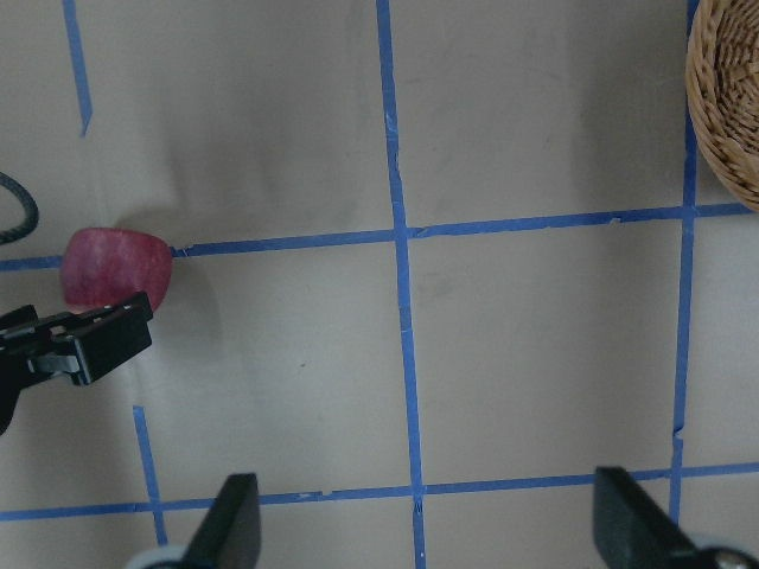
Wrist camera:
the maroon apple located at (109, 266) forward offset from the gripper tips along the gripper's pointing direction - 0.245m
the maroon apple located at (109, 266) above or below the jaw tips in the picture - above
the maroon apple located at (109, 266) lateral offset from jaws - left by 0.213m
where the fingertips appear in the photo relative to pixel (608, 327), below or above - below
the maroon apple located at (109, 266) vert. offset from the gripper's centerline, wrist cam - up by 0.047m
